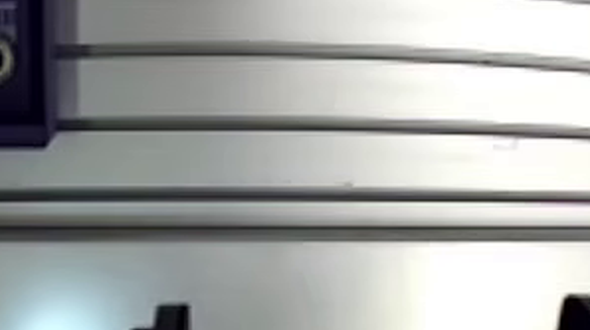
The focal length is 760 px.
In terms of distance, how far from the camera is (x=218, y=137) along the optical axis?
1.665 feet

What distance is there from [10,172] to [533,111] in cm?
36.9

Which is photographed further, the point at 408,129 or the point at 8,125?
the point at 408,129

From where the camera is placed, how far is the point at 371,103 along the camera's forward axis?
0.51m

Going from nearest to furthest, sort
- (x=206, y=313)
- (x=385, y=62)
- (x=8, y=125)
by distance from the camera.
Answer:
1. (x=8, y=125)
2. (x=385, y=62)
3. (x=206, y=313)

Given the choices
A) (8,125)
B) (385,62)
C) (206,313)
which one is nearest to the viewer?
(8,125)

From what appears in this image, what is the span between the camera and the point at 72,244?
1.671ft

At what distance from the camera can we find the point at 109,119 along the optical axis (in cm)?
49.8

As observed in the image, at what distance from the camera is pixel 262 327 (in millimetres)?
543

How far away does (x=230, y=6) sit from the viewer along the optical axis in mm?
482

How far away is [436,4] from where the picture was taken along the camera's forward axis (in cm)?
49.6

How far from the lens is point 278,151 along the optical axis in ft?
1.69

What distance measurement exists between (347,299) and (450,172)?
11.7cm

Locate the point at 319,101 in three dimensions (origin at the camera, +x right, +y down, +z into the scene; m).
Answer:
(0.017, -0.042, 0.507)

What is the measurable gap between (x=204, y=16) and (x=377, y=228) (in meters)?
0.19

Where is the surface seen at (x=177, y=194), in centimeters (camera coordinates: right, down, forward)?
(-8.1, 2.0, 52.0)

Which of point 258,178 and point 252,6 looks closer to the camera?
point 252,6

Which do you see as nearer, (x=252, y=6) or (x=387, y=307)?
(x=252, y=6)

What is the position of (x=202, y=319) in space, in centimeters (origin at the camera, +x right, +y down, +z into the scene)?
(-6.6, 11.1, 53.7)

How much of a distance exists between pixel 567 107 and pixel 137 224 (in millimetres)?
318

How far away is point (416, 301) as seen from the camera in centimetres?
55.0

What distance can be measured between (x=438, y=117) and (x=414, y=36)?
5.9 centimetres

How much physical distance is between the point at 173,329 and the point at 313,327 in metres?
0.41
